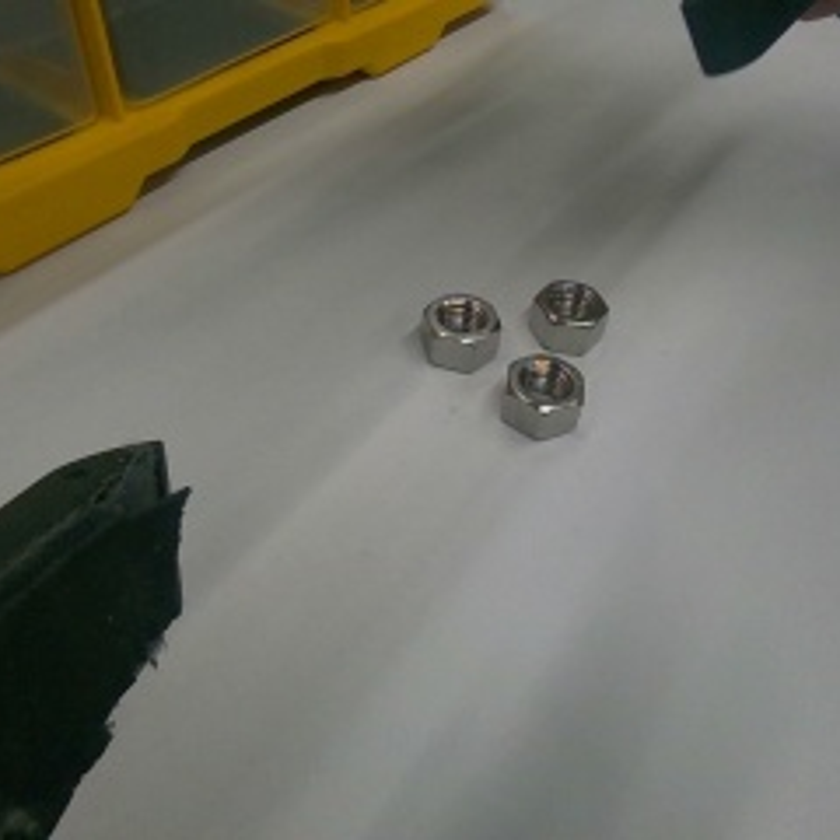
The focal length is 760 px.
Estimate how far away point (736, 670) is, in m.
0.164
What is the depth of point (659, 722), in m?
0.154
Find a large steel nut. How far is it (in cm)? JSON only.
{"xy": [572, 309], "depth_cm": 23.0}
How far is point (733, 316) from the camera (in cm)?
24.7
